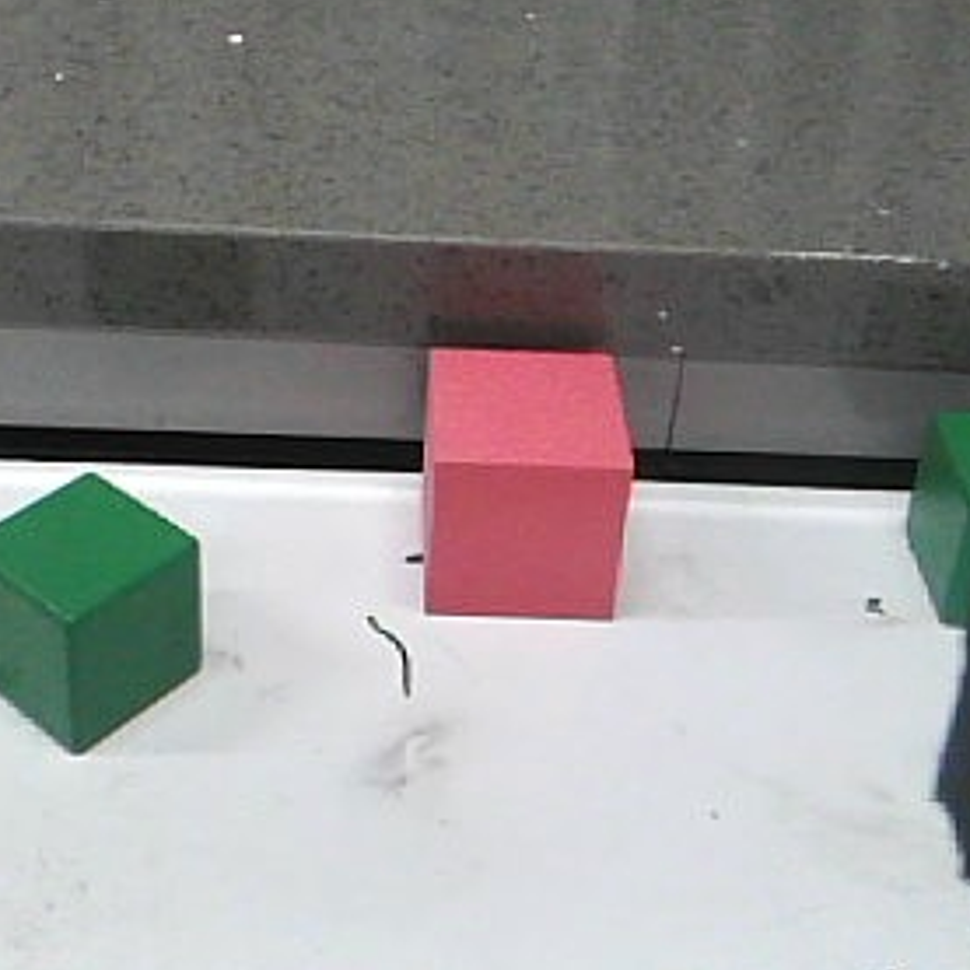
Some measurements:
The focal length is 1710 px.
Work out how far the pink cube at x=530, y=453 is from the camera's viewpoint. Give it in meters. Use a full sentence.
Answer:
The z-distance from the camera to the pink cube at x=530, y=453 is 0.51 meters.
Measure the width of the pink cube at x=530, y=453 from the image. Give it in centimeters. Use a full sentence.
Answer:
In reality, the pink cube at x=530, y=453 is 6 centimeters wide.
